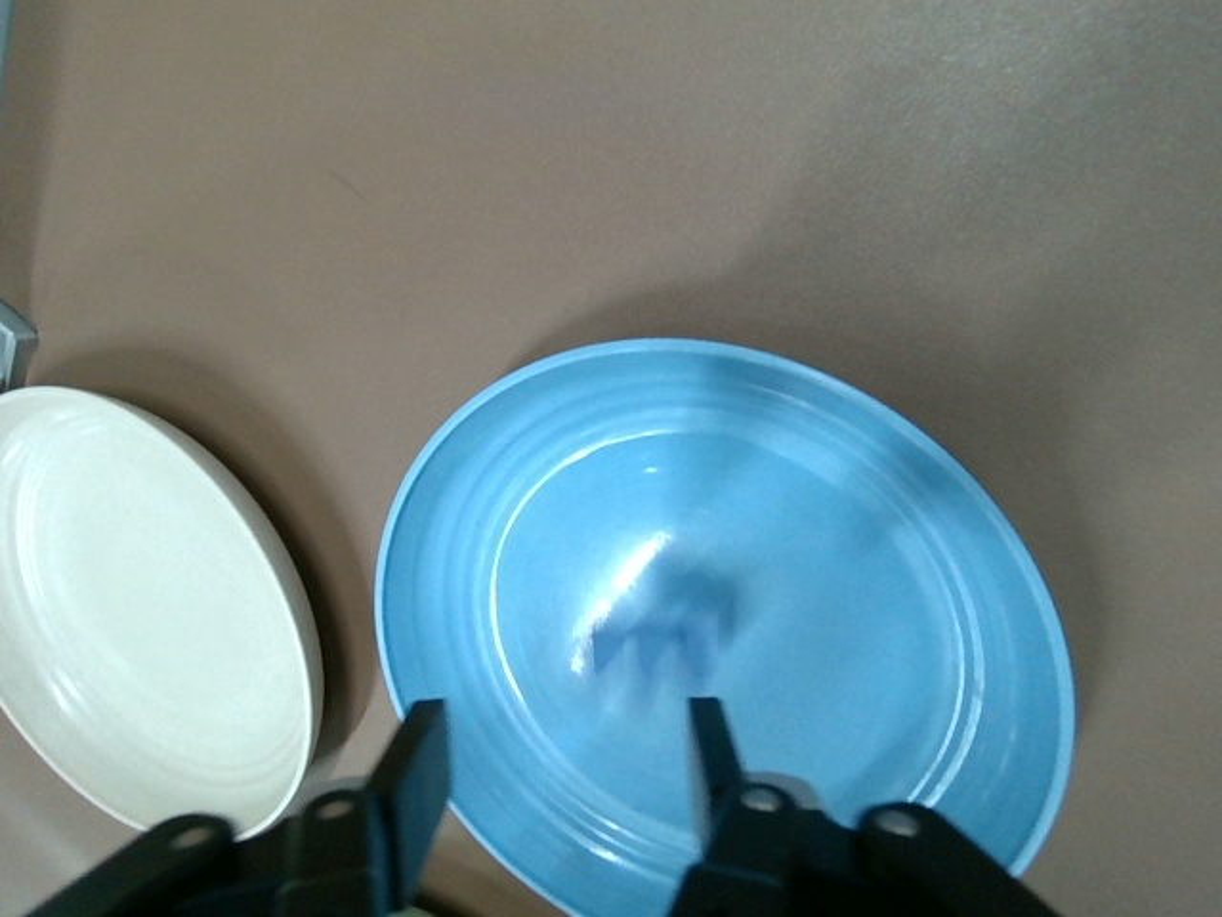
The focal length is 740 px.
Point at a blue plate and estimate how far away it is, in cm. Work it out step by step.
Location: (860, 572)
Opposite edges: (383, 658), (1043, 581)
Apparent size = sqrt((1043 - 383)^2 + (658 - 581)^2) = 664 px
Real size: about 19.2 cm
Distance = focal length * real size / apparent size = 740 * 19.2 / 664 = 21.4 cm
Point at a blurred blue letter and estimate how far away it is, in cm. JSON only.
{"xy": [661, 627], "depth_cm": 23.2}
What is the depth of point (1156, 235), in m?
0.166
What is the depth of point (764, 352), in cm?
20.1
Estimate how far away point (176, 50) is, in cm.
24.1
